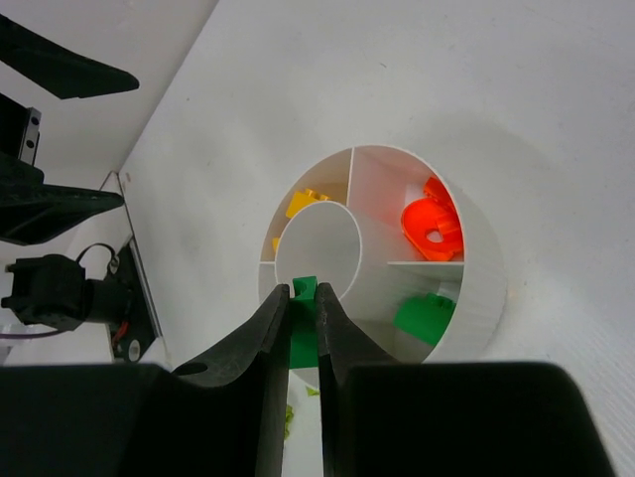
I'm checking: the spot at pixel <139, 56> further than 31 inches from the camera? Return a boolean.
false
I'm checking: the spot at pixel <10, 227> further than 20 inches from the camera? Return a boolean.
false
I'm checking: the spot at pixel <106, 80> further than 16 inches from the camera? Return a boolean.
false
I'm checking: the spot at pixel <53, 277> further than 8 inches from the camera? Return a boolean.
true
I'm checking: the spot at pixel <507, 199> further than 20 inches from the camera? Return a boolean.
false
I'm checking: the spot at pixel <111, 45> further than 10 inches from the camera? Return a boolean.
true
